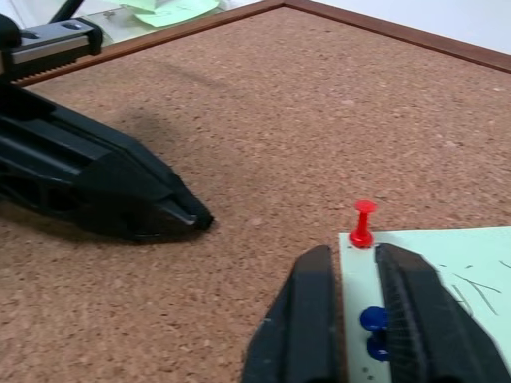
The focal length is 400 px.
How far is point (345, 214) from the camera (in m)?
0.129
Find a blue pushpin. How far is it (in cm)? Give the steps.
Position in the image: (374, 321)
Endpoints: (373, 306), (374, 358)
Size in pixels = √((374 − 373)² + (358 − 306)²) = 52 px
True size ≈ 1.2 cm
Depth = focal length × true size / size in pixels = 400 × 1.2 / 52 = 9.2 cm
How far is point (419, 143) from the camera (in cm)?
15.8
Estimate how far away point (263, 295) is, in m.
0.107
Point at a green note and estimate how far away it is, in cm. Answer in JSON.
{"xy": [509, 303], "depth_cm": 10.3}
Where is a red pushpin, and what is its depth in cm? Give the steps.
Position in the image: (361, 222)
Endpoints: (360, 248), (364, 200)
Size in pixels = √((364 − 360)² + (248 − 200)²) = 48 px
True size ≈ 1.4 cm
Depth = focal length × true size / size in pixels = 400 × 1.4 / 48 = 11.7 cm
